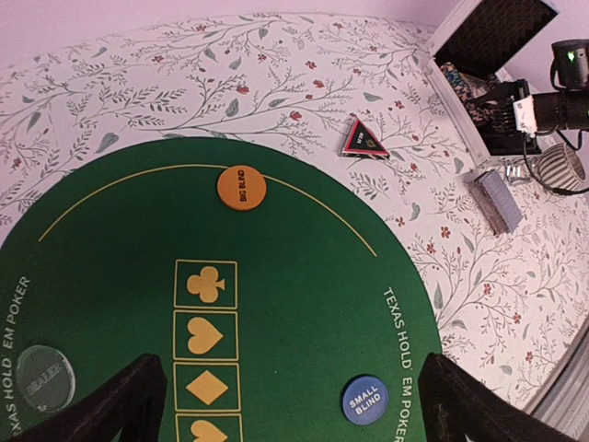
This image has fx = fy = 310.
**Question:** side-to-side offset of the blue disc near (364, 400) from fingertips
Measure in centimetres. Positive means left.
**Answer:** -6.7

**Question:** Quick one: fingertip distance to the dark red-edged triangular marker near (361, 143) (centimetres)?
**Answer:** 31.3

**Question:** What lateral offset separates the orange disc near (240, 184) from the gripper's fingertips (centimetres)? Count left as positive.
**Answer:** +5.2

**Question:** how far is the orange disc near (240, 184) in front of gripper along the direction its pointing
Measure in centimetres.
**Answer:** 22.8

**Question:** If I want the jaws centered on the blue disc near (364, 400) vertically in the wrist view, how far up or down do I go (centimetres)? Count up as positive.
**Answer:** -17.4

